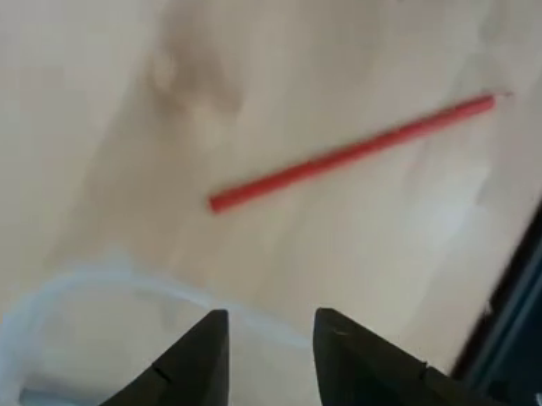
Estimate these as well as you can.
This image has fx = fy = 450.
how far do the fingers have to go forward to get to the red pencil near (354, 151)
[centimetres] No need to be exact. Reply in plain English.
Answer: Looking down the gripper's axis, the fingertips are behind the red pencil near (354, 151) by 13cm.
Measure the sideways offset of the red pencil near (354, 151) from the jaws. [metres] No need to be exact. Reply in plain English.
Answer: To be in line with the red pencil near (354, 151), the fingertips should slide 0.05m to the right.
